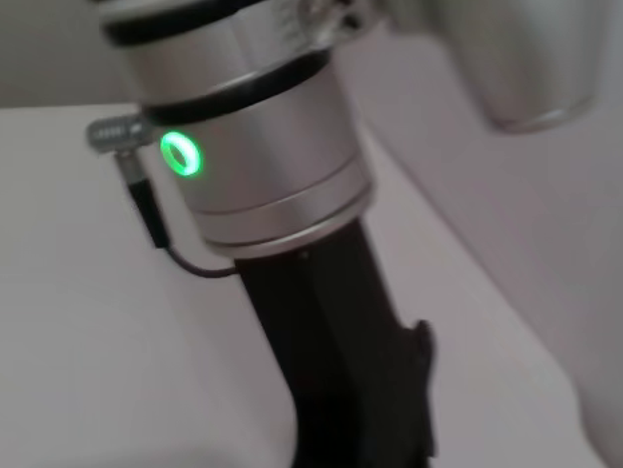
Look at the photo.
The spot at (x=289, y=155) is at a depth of 243 millimetres.
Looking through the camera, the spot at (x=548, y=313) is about 589 millimetres away.
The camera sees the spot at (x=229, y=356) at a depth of 524 millimetres.
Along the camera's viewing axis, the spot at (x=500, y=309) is 609 millimetres out.
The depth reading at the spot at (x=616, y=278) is 522 millimetres.
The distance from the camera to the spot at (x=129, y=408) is 480 millimetres.
